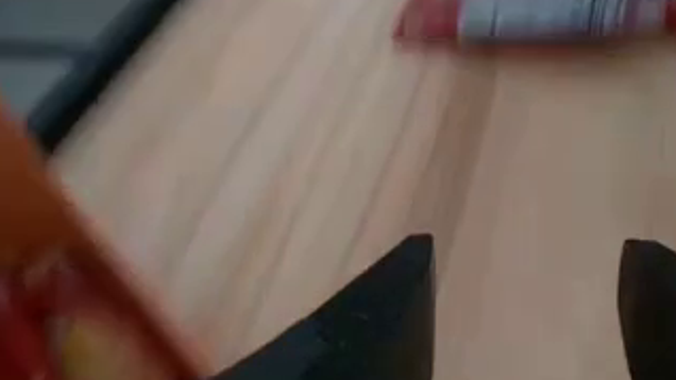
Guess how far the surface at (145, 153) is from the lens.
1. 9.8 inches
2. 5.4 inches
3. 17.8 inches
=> 3. 17.8 inches
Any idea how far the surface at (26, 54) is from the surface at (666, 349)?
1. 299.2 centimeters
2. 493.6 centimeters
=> 1. 299.2 centimeters
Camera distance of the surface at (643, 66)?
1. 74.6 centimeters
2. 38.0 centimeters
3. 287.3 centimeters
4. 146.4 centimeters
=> 2. 38.0 centimeters
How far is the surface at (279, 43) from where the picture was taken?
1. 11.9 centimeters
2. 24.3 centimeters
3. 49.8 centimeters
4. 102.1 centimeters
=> 3. 49.8 centimeters
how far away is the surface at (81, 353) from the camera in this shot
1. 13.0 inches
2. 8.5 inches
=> 1. 13.0 inches
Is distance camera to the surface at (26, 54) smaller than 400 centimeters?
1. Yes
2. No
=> 1. Yes
